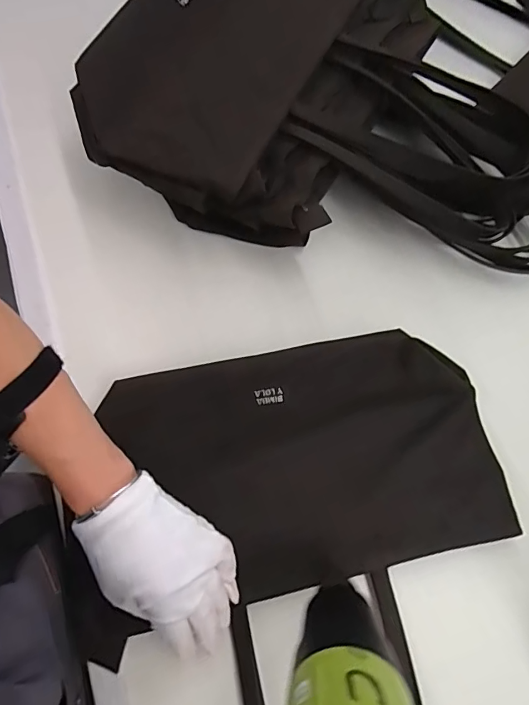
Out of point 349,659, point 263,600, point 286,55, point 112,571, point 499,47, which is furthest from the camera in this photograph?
point 499,47

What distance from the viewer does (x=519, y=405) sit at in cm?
51.6

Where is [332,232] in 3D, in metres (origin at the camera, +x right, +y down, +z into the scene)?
(0.081, -0.144, 0.518)

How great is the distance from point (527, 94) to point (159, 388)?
25.14 inches

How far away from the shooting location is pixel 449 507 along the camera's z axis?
1.450 ft

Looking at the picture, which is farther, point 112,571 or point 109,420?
point 109,420

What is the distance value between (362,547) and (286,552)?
70mm

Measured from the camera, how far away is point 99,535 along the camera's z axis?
1.123ft

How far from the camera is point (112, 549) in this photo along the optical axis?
34.1 centimetres

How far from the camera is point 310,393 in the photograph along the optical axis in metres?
0.451

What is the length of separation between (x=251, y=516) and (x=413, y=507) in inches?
6.08

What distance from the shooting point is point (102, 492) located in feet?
1.127

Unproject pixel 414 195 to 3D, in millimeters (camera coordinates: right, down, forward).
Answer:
(170, -179, 490)

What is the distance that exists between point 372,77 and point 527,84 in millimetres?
271

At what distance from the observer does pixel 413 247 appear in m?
0.533

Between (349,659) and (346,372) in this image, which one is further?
(346,372)

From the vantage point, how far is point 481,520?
43.9 centimetres

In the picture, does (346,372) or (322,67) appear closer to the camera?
(346,372)

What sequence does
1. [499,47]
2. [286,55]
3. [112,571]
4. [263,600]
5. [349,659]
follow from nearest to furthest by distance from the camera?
[349,659] → [112,571] → [263,600] → [286,55] → [499,47]

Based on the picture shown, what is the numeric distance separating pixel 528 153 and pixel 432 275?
0.566 ft

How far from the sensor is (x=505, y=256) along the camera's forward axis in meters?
0.514

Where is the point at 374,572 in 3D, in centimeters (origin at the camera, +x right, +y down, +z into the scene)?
(9.9, 19.7, 42.6)

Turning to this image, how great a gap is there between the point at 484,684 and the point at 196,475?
1.087 ft
